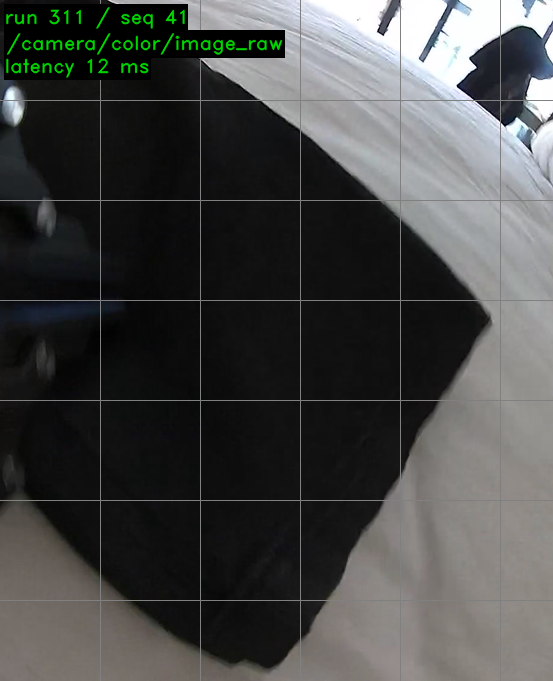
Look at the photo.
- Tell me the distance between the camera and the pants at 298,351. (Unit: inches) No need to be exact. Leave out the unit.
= 6
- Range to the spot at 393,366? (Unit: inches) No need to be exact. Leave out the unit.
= 6
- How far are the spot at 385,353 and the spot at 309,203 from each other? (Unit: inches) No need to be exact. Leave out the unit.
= 3
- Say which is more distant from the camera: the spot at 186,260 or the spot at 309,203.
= spot at 309,203
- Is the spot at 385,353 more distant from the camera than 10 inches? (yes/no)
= No.
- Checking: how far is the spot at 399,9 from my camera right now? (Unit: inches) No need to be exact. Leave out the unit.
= 70
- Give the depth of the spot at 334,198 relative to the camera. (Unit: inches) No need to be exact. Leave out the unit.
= 7
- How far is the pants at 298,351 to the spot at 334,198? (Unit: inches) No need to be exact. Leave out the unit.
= 3
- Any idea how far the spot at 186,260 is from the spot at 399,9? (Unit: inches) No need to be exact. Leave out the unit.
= 119
